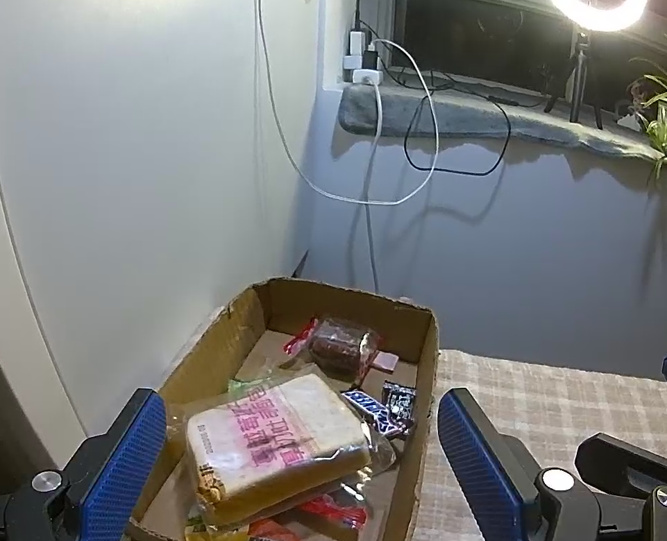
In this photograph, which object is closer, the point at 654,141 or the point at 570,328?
the point at 654,141

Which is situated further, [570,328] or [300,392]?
[570,328]

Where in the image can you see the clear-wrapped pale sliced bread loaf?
(272, 447)

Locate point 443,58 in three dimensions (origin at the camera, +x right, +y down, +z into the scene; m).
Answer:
(0.383, -0.719, 1.296)

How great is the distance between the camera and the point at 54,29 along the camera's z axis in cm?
16.6

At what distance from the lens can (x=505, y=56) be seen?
1.230 meters

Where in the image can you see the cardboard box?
(417, 366)

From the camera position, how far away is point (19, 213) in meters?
0.177

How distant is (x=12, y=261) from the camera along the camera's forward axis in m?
0.173

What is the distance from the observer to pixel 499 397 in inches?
13.89

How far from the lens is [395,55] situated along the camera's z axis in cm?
131.8

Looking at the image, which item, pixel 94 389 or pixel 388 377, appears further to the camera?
pixel 388 377

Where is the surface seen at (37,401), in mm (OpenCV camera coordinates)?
(-171, 76, 195)

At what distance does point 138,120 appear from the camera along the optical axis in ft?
0.866

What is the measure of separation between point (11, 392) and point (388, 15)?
4.705 ft

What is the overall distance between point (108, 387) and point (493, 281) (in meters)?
0.702

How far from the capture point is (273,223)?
2.012 feet

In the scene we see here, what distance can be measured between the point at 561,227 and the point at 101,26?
0.759 metres

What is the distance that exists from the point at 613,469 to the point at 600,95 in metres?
1.479
